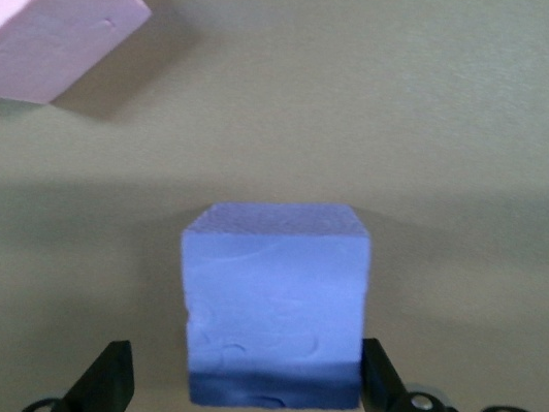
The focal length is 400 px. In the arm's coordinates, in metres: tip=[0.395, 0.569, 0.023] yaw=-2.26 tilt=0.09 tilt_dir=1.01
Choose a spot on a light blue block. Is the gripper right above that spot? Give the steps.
Light blue block: pixel (276, 274)
Where the gripper would land: (246, 346)
Error right in the image ≈ 0.015 m
Error up in the image ≈ 0.043 m
Image right, in the arm's axes = (cos(yaw), sin(yaw)) = (cos(-2.26), sin(-2.26)) = (-0.636, -0.772)
Image up, in the arm's axes = (-sin(yaw), cos(yaw)) = (0.772, -0.636)
Move = error right × image right + error up × image up = 0.015 × (-0.636, -0.772) + 0.043 × (0.772, -0.636) = (0.024, -0.039) m
Goal = tip + move = (0.395, 0.569) + (0.024, -0.039) = (0.419, 0.530) m
Distance to move = √(0.024² + (-0.039)²) = 0.046 m
Lined up (within 0.02 m)? 0.046 ≥ 0.02, so no
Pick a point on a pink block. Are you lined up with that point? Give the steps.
Pink block: pixel (30, 19)
Where the gripper would land: (246, 346)
Error right in the image ≈ -0.055 m
Error up in the image ≈ 0.118 m
Image right, in the arm's axes = (cos(yaw), sin(yaw)) = (cos(-2.26), sin(-2.26)) = (-0.636, -0.772)
Image up, in the arm's axes = (-sin(yaw), cos(yaw)) = (0.772, -0.636)
Move = error right × image right + error up × image up = -0.055 × (-0.636, -0.772) + 0.118 × (0.772, -0.636) = (0.126, -0.033) m
Goal = tip + move = (0.395, 0.569) + (0.126, -0.033) = (0.521, 0.536) m
Distance to move = √(0.126² + (-0.033)²) = 0.130 m
Lined up (within 0.02 m)? 0.130 ≥ 0.02, so no
